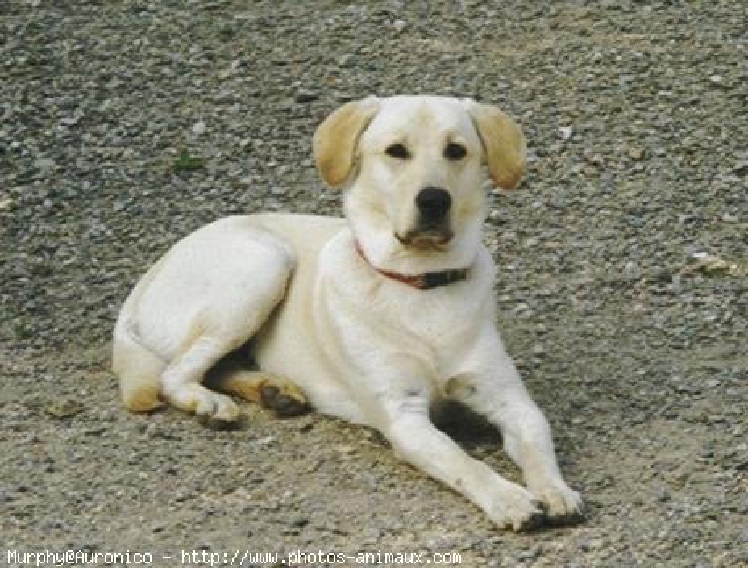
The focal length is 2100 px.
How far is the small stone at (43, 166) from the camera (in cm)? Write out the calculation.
Edges: (33, 165), (57, 165)
Real span: about 11.7 cm
Span in pixels = 57 - 33 = 24 px
Distance from the camera = focal length * real span / span in pixels = 2100 * 11.7 / 24 = 1023.8 cm
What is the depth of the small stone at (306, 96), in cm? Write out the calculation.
Edges: (294, 98), (318, 95)
Real span: about 12.3 cm
Span in pixels = sqrt((318 - 294)^2 + (98 - 95)^2) = 24 px
Distance from the camera = focal length * real span / span in pixels = 2100 * 12.3 / 24 = 1076.2 cm
